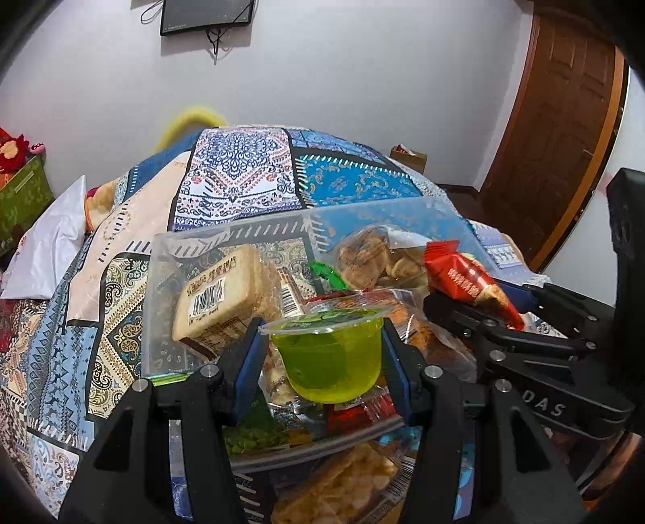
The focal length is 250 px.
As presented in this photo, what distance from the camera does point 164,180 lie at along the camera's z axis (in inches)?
11.77

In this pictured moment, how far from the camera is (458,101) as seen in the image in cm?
120.2

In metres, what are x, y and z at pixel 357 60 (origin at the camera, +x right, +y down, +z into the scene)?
(0.171, -0.989, 0.921)

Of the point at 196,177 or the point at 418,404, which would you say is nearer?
the point at 418,404

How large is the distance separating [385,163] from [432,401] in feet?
1.539

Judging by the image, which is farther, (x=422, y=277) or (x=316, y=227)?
(x=316, y=227)

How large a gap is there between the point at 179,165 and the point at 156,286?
27.8cm

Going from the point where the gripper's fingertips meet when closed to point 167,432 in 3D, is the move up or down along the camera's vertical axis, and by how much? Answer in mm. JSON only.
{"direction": "down", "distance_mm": 23}

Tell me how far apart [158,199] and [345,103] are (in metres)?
1.147

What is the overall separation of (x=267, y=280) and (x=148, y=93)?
121.5 centimetres

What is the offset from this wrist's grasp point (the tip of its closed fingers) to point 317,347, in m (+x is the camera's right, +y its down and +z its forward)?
(-0.002, 0.001, -0.034)

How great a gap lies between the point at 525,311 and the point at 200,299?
0.219m

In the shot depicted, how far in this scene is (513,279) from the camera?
275 mm

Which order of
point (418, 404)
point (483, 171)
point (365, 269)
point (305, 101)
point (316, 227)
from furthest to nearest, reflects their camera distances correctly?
point (483, 171), point (305, 101), point (316, 227), point (365, 269), point (418, 404)

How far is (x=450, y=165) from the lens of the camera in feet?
5.280

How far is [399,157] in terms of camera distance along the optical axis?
1123mm

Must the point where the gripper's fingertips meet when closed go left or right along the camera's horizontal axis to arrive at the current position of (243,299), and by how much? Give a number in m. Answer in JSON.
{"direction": "left", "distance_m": 0.043}

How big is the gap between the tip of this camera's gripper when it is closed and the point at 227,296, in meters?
0.056

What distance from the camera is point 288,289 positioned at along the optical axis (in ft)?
0.581

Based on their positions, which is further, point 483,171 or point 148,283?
point 483,171

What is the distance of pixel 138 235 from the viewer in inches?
8.99

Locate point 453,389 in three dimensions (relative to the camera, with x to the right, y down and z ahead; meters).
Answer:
(0.041, 0.040, 0.062)

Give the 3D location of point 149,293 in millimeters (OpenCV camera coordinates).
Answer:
(-105, 20, 123)

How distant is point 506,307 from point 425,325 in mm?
54

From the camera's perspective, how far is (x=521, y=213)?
1.405 m

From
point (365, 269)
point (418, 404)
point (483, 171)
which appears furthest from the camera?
point (483, 171)

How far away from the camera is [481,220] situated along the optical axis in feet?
5.292
